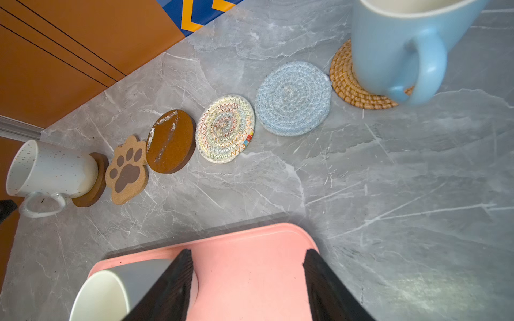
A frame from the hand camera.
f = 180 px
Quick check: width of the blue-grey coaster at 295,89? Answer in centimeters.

10.2

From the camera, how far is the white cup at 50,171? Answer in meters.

0.301

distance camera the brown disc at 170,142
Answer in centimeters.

31.1

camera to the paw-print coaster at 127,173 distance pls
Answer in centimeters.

34.3

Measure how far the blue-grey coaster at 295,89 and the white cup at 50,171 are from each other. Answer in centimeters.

41.3

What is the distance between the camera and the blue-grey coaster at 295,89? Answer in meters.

0.248

